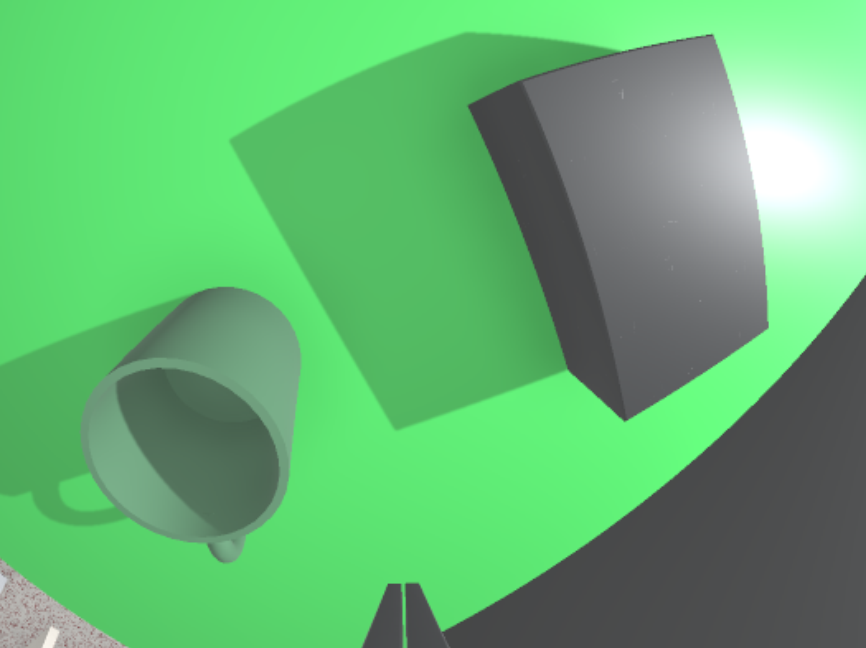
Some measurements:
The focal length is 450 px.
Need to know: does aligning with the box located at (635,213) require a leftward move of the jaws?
no

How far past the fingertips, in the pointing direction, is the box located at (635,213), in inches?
2.8 in.

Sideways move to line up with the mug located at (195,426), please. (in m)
Maybe 0.096 m to the left.

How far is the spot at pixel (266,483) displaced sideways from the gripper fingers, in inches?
Around 1.9 in to the left.

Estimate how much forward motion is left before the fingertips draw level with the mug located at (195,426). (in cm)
Around 10.5 cm forward.

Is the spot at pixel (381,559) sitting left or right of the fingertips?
I'd say left.

